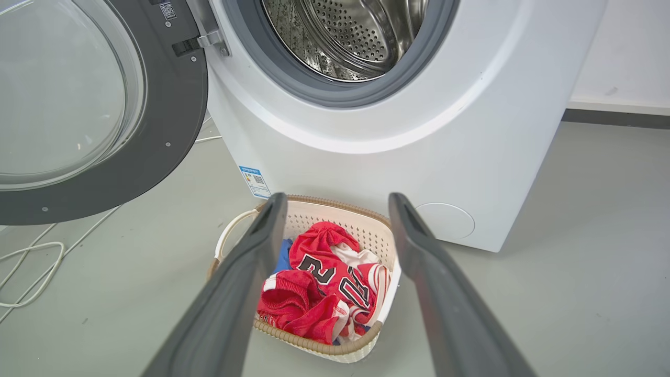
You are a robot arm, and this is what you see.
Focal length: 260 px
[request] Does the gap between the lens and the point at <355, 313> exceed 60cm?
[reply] No
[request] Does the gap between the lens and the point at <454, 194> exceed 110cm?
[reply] No
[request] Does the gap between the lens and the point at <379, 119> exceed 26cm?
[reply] Yes
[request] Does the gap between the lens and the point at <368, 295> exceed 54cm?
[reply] No
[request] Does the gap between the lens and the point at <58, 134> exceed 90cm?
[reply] No
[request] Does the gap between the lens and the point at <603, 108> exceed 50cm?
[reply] Yes
